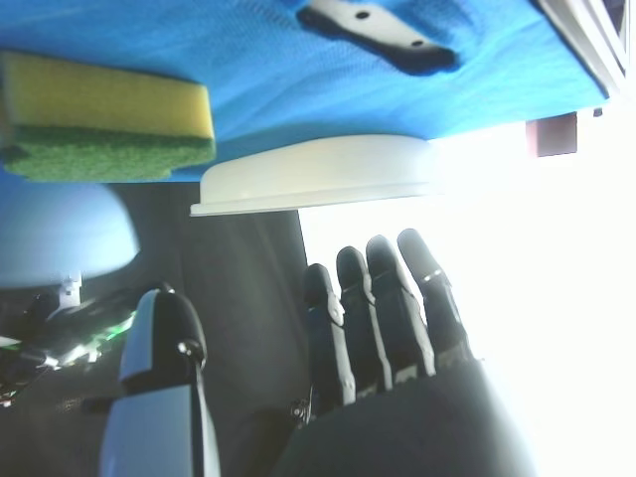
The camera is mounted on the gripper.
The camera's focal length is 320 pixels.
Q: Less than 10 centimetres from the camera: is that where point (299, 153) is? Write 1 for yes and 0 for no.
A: 0
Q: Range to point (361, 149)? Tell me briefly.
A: Somewhere near 21.5 centimetres.
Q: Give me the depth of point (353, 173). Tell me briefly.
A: 21.1 centimetres or so.
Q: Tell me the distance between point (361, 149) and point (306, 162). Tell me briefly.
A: 4.0 centimetres
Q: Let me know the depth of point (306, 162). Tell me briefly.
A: 22.3 centimetres or so.
